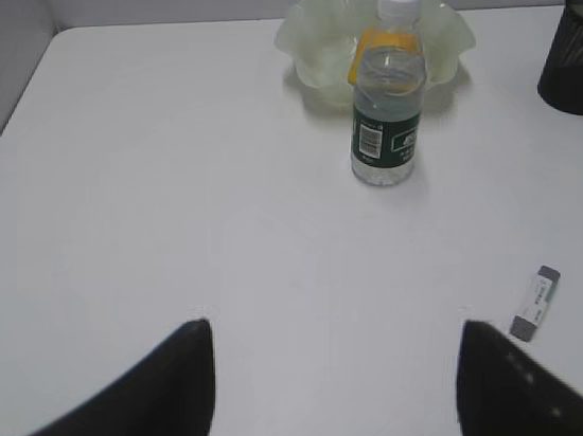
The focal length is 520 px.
Operator: A hand reaching in from which edge of the photo is less likely to knock the bottle at (386, 94), left or right?
Robot: left
Operator: After a horizontal mirror of the image, is the bottle at (386, 94) found to the right or left of the eraser?
Robot: right
Operator: Measured horizontally, which side edge of the photo is a longer distance from the eraser: left or right?
Robot: left
